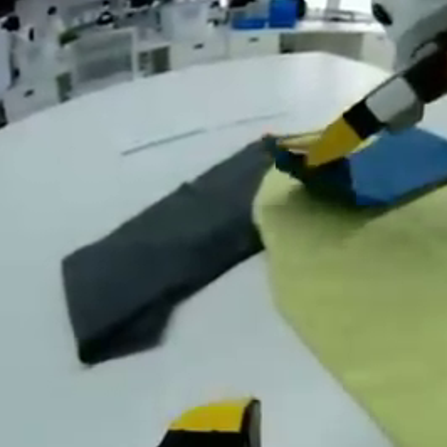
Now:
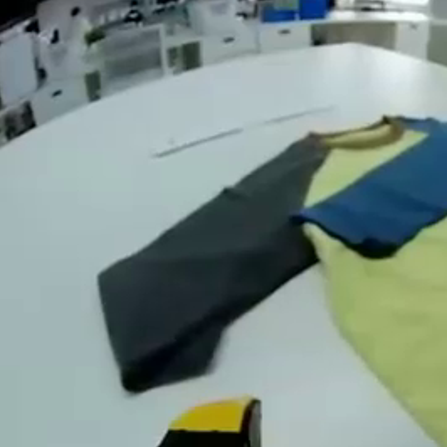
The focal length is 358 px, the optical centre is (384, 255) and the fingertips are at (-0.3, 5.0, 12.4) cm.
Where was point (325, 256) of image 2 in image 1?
[270, 244]
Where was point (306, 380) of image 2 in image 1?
[249, 355]
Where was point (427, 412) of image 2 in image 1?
[367, 394]
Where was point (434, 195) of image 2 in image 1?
[381, 193]
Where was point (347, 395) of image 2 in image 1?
[290, 374]
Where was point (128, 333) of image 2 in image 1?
[86, 311]
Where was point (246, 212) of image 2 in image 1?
[201, 205]
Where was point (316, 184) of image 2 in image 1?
[268, 181]
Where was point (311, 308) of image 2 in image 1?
[255, 291]
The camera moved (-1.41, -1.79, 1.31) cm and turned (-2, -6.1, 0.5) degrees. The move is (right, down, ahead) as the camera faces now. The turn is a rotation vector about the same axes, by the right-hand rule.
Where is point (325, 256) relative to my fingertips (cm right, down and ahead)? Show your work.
Match in image 1: (270, 244)
Lens distortion: small
Corrected for the turn = (270, 244) rotated by (2, 6.1, -0.5) degrees = (310, 233)
Shift in y = 233 − 256 = -23 px
Pixels from centre = 233 − 255 = -22 px
Depth = (focal length × move down − pixels from centre × move ahead) / shift = (358 × (-1.79) − (-22) × 1.31) / (-23) = (-640.82 − (-28.82)) / (-23) = -612 / (-23) = 26.6 cm
Right of the camera = (x − centre x) × depth / focal length = (325 − 384) × 26.6 / 358 = -4.4 cm
Down from the camera = (y − centre y) × depth / focal length = (256 − 255) × 26.6 / 358 = 0.1 cm
Offset = (right, down, depth) − fingertips = (-4.4, 0.1, 26.6) − (-0.3, 5.0, 12.4) = (-4.1, -4.9, 14.2) cm
Between the fingers? no
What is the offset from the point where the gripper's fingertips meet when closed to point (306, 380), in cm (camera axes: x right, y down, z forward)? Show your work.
Match in image 1: (249, 355)
Lens distortion: large, but it has little effect on this depth
Corrected for the turn = (249, 355) rotated by (2, 6.1, -0.5) degrees = (293, 340)
Shift in y = 340 − 380 = -40 px
Pixels from centre = 340 − 255 = 85 px
Depth = (focal length × move down − pixels from centre × move ahead) / shift = (358 × (-1.79) − 85 × 1.31) / (-40) = (-640.82 − 111.35) / (-40) = -752.17 / (-40) = 18.8 cm
Right of the camera ≈ -4.3 cm
Down from the camera ≈ 7.0 cm
Offset = (right, down, depth) − fingertips = (-4.3, 7.0, 18.8) − (-0.3, 5.0, 12.4) = (-4.0, 2.0, 6.4) cm
Between the fingers? no
